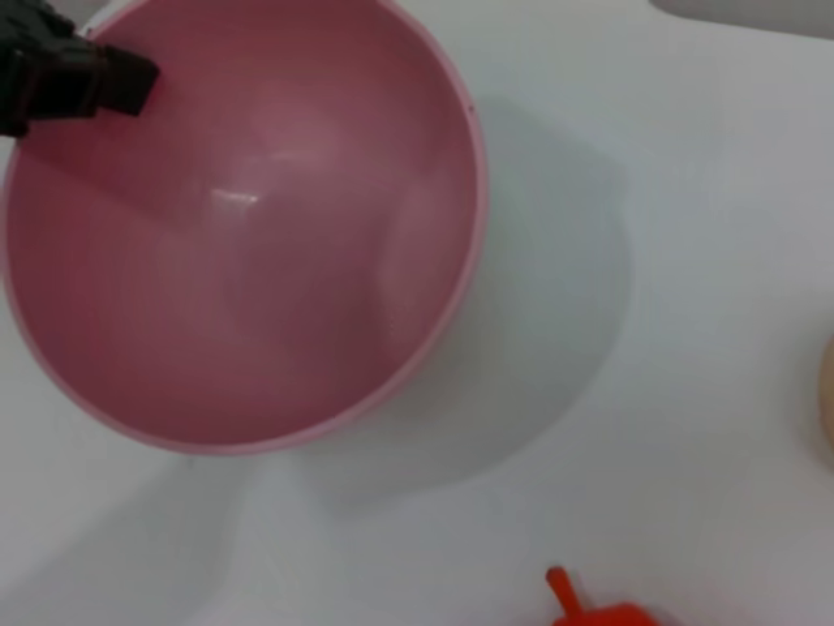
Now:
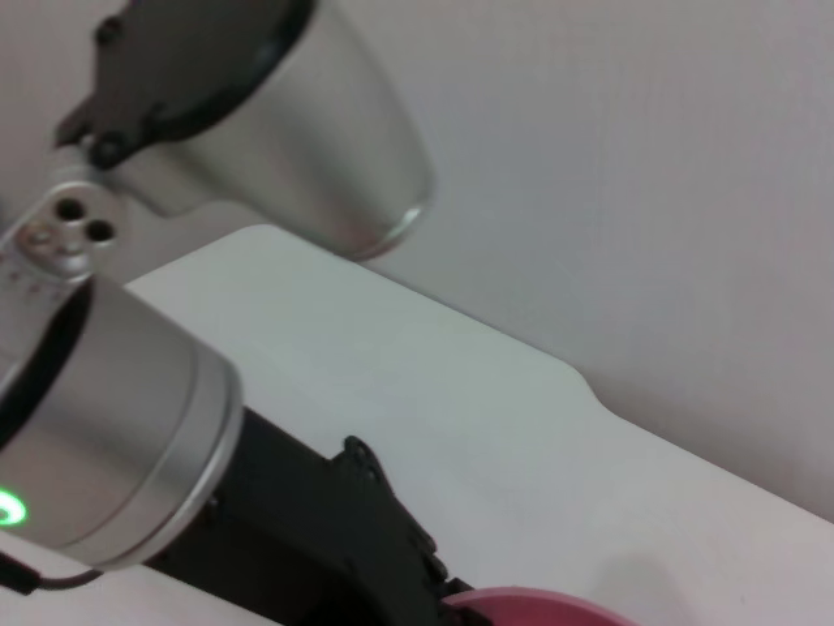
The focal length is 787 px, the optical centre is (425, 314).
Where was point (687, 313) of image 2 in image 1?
out of view
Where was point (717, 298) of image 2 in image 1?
out of view
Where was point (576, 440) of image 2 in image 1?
[633, 68]
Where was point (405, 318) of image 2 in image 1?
out of view
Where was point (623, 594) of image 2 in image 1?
[728, 242]
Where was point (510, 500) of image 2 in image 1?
[553, 168]
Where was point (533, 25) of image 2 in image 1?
out of view
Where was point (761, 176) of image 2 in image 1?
out of view
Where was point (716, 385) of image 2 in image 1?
out of view
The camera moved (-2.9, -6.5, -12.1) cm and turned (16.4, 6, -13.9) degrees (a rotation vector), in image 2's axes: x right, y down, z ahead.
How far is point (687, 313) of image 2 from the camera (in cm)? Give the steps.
Match in image 1: out of view, so can't triangulate
Estimated depth ≈ 47.8 cm
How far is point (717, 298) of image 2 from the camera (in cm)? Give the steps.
Match in image 1: out of view, so can't triangulate
Estimated depth ≈ 45.8 cm
